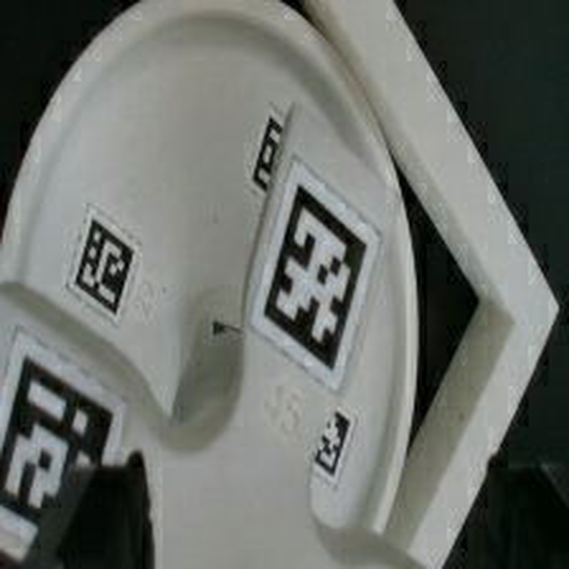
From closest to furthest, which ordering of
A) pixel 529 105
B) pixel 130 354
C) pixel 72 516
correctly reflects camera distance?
pixel 72 516 → pixel 130 354 → pixel 529 105

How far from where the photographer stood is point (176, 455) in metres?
0.094

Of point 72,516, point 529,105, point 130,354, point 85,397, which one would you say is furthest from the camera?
point 529,105

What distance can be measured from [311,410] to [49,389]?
0.059 metres

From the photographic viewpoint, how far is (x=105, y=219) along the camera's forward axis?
0.193 meters

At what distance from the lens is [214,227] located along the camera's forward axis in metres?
0.202

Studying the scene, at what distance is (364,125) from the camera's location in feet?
0.656

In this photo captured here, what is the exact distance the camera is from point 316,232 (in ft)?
0.316

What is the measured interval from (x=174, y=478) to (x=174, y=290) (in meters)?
0.115

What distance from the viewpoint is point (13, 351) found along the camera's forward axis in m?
0.086

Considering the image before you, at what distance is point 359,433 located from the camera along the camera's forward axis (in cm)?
22.7

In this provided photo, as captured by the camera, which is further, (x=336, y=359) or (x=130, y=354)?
(x=130, y=354)

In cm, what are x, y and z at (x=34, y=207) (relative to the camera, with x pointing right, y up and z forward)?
(-11.5, 1.9, 18.3)

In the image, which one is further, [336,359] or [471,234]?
[471,234]

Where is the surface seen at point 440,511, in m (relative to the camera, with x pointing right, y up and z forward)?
(0.082, -0.070, 0.216)

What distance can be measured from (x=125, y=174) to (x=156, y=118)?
0.83 inches

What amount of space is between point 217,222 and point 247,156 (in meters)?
0.024

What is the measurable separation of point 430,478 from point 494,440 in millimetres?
35

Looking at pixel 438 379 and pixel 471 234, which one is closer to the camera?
pixel 471 234

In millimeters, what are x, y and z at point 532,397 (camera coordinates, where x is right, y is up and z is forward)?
(150, -41, 249)

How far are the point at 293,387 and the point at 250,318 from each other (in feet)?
0.047

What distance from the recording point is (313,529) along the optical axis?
99 mm

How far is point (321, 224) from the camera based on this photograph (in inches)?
3.80
